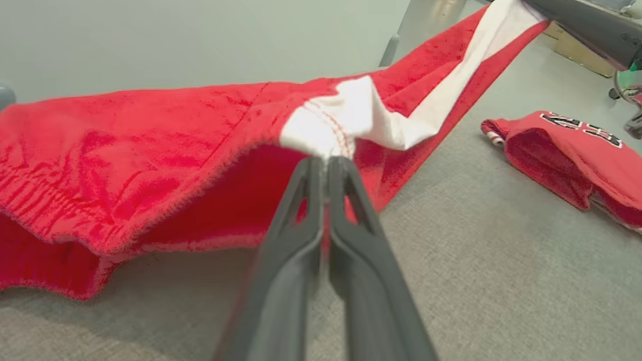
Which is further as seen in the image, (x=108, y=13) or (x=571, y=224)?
(x=108, y=13)

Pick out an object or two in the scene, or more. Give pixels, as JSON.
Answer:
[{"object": "garment", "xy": [103, 135]}]

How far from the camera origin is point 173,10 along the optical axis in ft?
1.943

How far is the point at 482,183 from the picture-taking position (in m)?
0.353

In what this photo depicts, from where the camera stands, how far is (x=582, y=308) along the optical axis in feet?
0.879

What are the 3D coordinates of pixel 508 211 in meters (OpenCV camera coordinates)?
(0.144, 0.024, 0.331)

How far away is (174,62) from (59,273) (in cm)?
54.5

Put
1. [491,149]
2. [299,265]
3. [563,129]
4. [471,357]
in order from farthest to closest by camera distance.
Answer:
1. [563,129]
2. [491,149]
3. [471,357]
4. [299,265]

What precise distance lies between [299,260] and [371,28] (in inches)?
42.02

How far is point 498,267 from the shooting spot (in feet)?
0.892

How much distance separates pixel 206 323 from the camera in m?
0.182

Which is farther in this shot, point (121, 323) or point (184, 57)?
point (184, 57)

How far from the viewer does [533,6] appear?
269 millimetres

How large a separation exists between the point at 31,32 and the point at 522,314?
553 mm

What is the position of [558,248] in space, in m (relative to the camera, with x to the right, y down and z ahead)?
(0.172, 0.049, 0.313)

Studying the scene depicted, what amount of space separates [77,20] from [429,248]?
490 millimetres

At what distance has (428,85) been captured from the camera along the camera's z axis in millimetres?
258

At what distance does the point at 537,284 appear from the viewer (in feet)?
0.889
